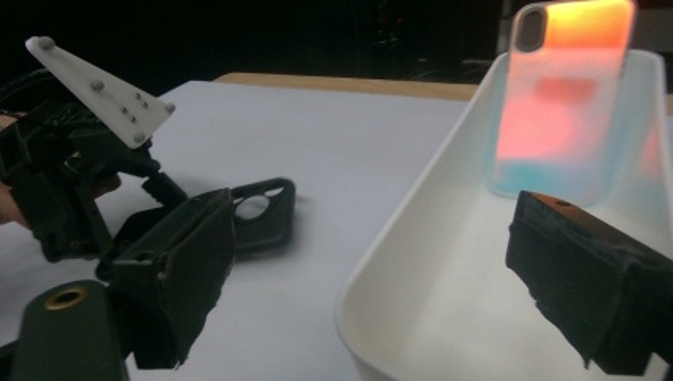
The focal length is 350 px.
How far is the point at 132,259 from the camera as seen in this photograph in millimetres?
61

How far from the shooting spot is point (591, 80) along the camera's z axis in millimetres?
244

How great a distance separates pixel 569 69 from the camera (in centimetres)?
24.8

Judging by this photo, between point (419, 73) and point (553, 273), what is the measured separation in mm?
2186

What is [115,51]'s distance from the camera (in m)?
1.08

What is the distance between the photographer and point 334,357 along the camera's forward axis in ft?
0.66

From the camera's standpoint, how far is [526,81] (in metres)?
0.26

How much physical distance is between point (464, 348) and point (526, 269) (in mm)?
126

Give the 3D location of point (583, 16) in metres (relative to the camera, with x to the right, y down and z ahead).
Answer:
(0.173, -0.121, 0.239)

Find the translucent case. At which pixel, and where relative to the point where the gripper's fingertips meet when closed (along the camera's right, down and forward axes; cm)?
(569, 96), offset (16.2, -7.5, 13.8)

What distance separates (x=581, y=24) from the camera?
0.24 metres

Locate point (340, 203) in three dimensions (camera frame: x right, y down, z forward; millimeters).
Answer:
(4, 13, 310)

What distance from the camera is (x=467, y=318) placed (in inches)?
8.14

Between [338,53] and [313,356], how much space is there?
60.71 inches

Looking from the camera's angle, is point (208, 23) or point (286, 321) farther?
point (208, 23)

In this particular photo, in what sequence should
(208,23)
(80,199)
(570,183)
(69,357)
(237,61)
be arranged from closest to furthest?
(69,357) → (80,199) → (570,183) → (208,23) → (237,61)

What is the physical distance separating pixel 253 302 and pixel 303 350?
2.14 inches
